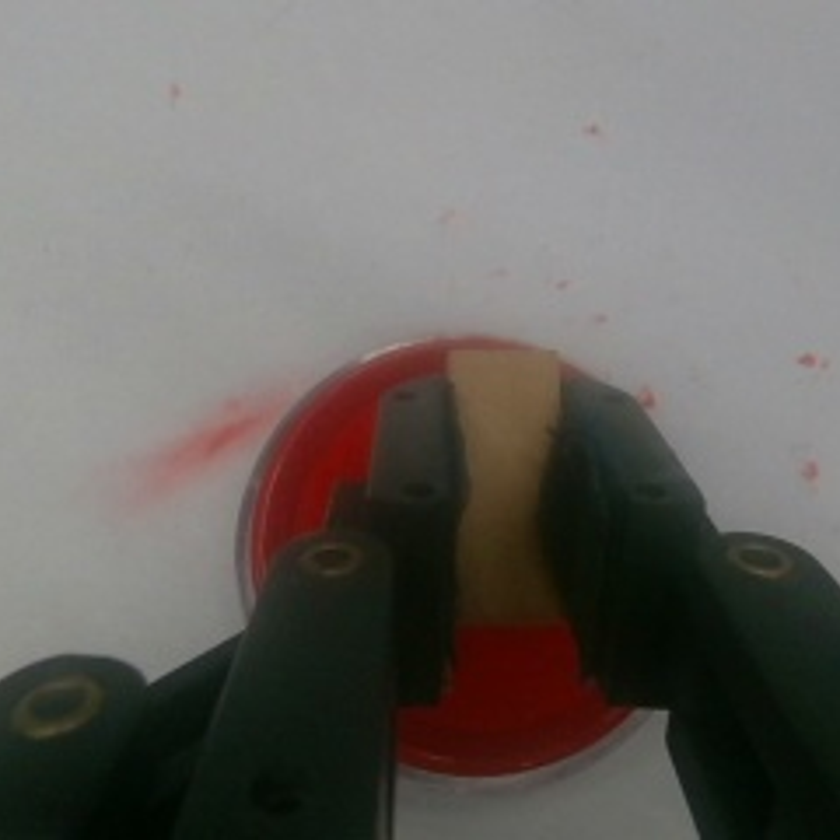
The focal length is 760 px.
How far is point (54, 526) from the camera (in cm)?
14.1
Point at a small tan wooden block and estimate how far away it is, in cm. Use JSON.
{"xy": [505, 379], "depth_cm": 10.8}
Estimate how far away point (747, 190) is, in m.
0.185
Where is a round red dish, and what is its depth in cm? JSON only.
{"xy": [519, 715], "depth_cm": 12.2}
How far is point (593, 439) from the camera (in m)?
0.091
